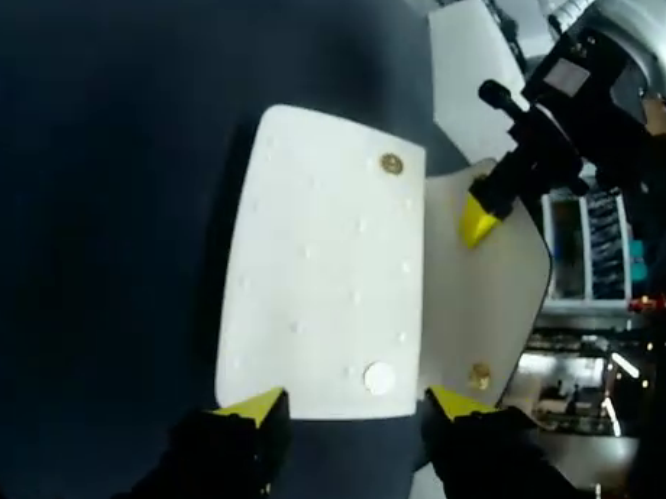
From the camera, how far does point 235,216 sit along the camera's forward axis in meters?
0.223

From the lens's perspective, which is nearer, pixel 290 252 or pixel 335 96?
pixel 290 252

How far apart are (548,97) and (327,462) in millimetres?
365

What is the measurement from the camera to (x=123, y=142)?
16.2 centimetres

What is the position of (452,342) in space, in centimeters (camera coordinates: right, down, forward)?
(9.0, 6.9, 21.1)

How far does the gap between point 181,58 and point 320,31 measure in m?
0.187

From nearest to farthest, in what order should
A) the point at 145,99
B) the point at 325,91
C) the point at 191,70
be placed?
1. the point at 145,99
2. the point at 191,70
3. the point at 325,91

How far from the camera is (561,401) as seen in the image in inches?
97.87

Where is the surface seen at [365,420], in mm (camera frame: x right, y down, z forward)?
(35, 193, 309)

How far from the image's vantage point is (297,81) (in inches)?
10.72

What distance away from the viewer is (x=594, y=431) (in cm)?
197.9

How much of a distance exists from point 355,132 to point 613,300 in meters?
2.515

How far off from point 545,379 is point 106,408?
3.935 m

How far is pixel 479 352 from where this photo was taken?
18.9 cm

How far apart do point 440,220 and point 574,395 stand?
375.5cm

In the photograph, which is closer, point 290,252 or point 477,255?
point 290,252

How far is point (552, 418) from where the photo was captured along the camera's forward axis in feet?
8.198

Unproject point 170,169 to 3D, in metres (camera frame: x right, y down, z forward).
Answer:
(-0.113, -0.057, 0.187)

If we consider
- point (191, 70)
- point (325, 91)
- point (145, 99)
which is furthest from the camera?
point (325, 91)

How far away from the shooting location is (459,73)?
1.493 feet

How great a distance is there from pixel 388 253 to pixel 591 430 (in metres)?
3.883

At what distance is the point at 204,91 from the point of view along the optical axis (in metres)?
0.205

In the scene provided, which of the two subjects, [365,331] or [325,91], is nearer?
[365,331]
